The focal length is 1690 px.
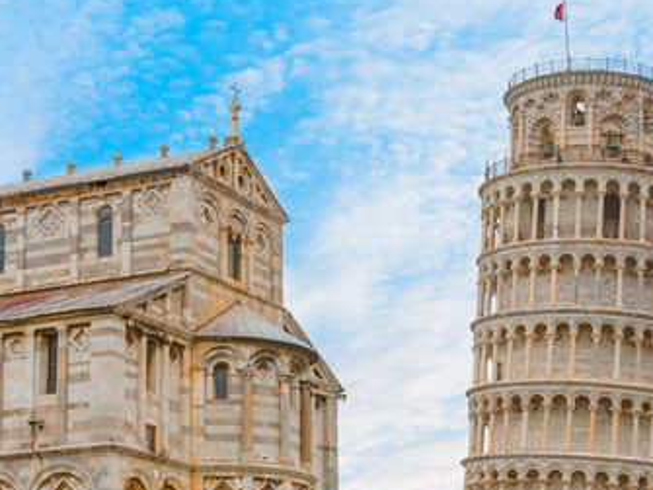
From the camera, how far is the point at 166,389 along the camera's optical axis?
4535 centimetres

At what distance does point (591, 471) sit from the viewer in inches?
3117

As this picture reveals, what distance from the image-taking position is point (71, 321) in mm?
43909

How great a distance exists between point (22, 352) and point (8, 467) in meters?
3.14

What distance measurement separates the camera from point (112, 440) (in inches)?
1665

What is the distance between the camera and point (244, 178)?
51.2m

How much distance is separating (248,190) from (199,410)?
26.7ft

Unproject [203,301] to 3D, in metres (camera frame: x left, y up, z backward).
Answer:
(3.49, -1.61, -47.80)

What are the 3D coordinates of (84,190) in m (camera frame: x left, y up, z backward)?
(7.08, 1.59, -49.42)

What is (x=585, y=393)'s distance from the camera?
262 feet

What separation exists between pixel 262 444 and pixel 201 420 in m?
1.78

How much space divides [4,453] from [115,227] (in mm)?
8176

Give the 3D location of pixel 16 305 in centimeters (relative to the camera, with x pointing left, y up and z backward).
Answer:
(871, -170, -4720)

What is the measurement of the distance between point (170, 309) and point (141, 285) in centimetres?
107

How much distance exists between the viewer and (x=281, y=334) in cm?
4748

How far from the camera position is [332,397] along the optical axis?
167 feet

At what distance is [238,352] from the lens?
46.5m
